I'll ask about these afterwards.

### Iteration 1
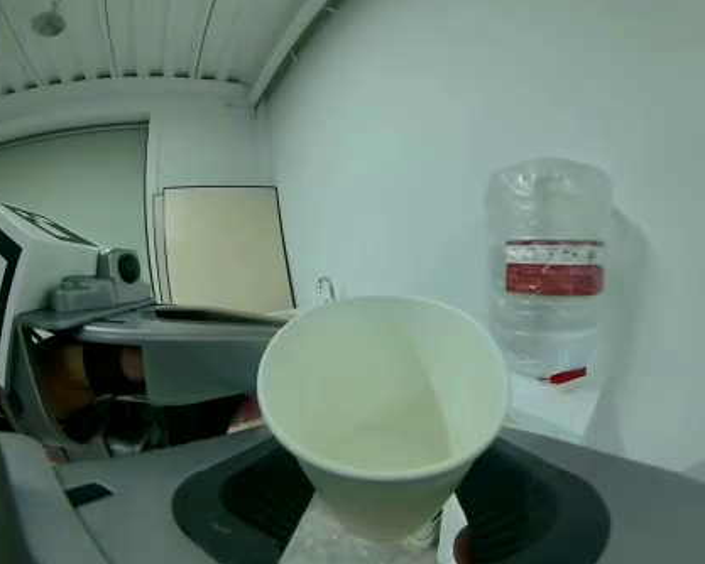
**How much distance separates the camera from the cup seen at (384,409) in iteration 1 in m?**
It's 0.09 metres away.

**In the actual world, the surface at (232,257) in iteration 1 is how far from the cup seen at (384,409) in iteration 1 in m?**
Somewhere around 1.96 metres.


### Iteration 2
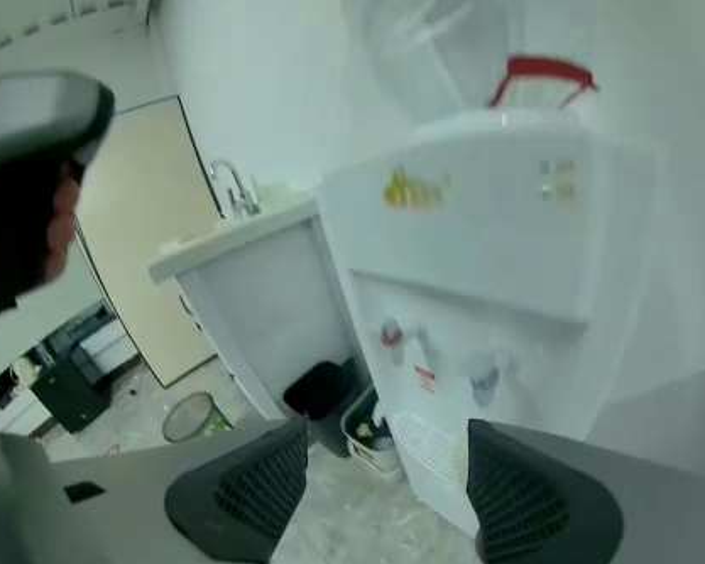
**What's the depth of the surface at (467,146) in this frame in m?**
It's roughly 0.13 metres from the lens.

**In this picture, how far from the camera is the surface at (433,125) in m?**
Maybe 0.23 metres.

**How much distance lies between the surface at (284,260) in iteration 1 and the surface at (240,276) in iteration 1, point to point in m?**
My estimate is 0.36 metres.

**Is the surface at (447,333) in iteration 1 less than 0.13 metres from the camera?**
yes

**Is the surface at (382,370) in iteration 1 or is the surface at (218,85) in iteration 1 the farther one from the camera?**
The surface at (218,85) in iteration 1, I'd say.

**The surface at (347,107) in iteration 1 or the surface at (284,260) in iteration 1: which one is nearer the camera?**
Closer: the surface at (347,107) in iteration 1

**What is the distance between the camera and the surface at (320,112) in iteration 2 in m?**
Approximately 0.58 metres.

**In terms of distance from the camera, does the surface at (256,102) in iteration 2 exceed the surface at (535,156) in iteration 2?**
yes

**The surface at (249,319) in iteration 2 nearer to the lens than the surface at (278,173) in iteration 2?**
yes

